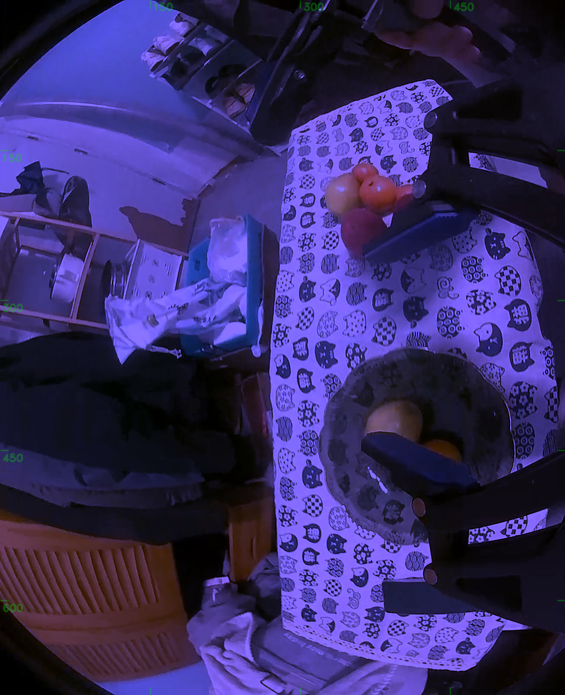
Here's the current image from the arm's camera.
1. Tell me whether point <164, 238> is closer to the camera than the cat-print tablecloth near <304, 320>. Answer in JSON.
{"value": false}
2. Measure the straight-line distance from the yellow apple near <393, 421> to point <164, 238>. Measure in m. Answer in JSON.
{"value_m": 1.809}
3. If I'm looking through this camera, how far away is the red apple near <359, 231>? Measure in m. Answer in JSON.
{"value_m": 0.340}
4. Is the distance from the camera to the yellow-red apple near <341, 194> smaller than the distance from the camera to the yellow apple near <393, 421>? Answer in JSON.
{"value": false}
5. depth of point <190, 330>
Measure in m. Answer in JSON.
{"value_m": 0.577}
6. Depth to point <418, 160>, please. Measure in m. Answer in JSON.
{"value_m": 0.339}
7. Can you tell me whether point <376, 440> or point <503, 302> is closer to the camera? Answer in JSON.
{"value": "point <376, 440>"}
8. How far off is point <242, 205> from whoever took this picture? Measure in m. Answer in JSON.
{"value_m": 1.341}
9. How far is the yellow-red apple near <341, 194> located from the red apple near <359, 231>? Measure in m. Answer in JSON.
{"value_m": 0.097}
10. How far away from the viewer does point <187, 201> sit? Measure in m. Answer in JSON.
{"value_m": 1.683}
